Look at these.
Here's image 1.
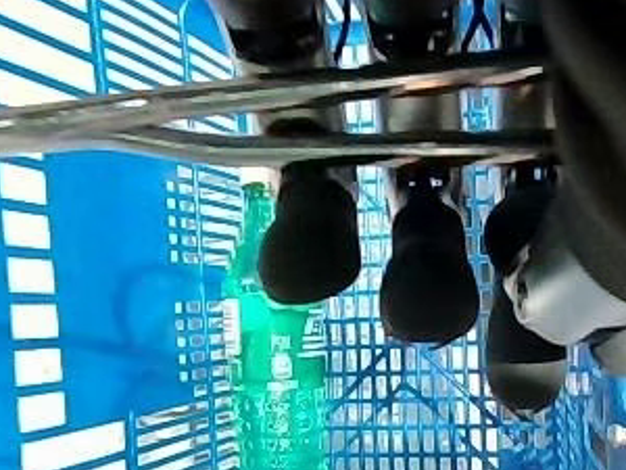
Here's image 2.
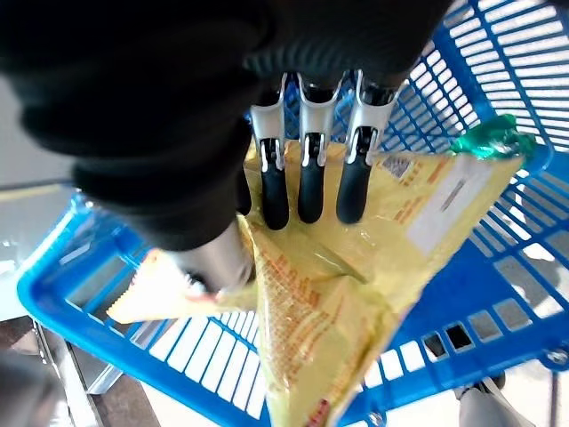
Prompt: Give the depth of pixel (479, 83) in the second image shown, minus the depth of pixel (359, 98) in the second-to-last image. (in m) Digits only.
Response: 0.195

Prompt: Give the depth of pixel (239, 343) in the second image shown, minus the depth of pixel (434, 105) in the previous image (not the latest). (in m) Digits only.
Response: 0.196

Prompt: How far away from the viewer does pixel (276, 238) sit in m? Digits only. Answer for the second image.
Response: 0.153

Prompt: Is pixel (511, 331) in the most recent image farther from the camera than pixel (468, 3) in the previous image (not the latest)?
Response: Yes.

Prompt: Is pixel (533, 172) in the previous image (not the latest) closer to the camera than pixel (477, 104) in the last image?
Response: Yes.

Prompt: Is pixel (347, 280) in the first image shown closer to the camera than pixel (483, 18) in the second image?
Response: Yes.

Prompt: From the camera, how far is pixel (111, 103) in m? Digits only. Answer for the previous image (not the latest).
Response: 0.112

